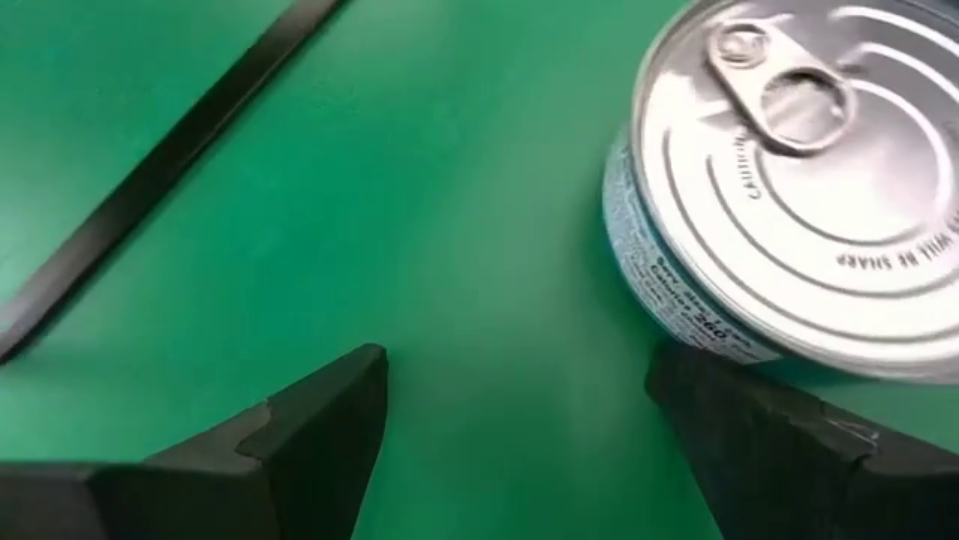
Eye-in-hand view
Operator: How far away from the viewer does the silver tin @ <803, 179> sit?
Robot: ~8.4 cm
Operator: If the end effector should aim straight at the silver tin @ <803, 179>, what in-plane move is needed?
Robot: 4.6 cm right / 4.2 cm up
